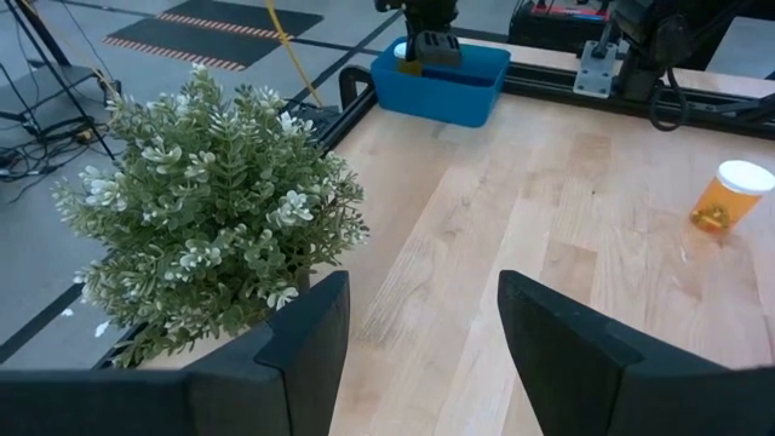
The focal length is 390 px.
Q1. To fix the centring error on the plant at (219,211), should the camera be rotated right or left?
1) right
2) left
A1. 2) left

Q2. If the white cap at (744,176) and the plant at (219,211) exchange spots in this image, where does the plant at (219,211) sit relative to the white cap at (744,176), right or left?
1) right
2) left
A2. 1) right

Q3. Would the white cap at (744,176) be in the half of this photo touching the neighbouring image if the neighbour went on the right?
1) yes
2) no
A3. 1) yes

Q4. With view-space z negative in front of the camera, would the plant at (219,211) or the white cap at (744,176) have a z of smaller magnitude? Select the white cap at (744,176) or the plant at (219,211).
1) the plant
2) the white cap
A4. 1) the plant

